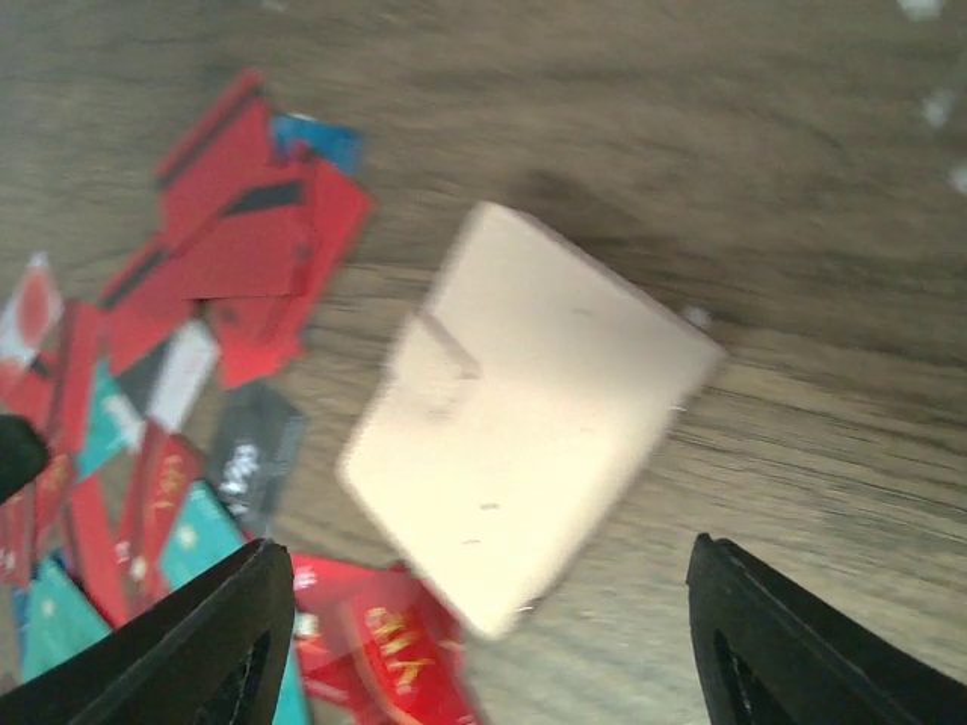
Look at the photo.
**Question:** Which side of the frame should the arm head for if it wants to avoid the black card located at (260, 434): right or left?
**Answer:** Right

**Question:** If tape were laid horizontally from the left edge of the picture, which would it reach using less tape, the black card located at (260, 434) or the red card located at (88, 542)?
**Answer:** The red card

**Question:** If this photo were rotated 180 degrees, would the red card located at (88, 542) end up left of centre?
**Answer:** No

